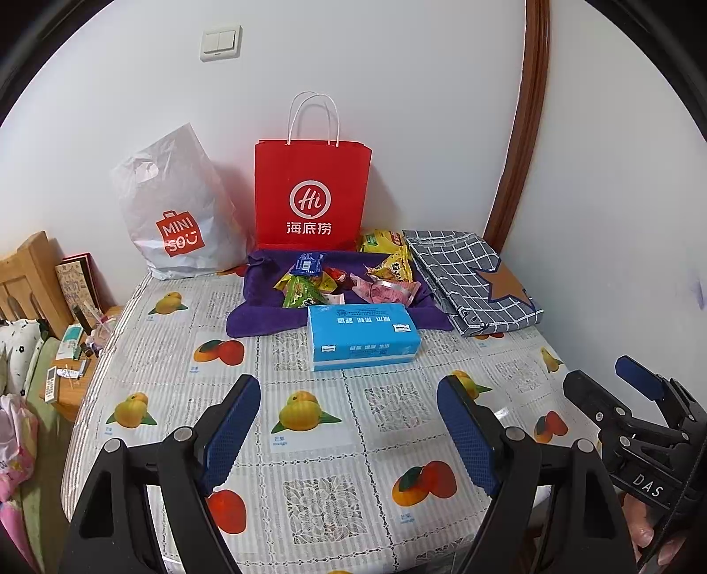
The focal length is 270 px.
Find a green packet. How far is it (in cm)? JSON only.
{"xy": [303, 293], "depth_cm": 41.7}
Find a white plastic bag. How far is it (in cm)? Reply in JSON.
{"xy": [175, 204], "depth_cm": 40.2}
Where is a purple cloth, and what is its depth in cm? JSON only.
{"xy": [261, 315], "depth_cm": 41.1}
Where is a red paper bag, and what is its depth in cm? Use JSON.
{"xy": [310, 184], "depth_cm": 49.8}
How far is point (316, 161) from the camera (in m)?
0.468
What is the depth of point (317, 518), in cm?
21.9
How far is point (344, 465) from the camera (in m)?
0.272
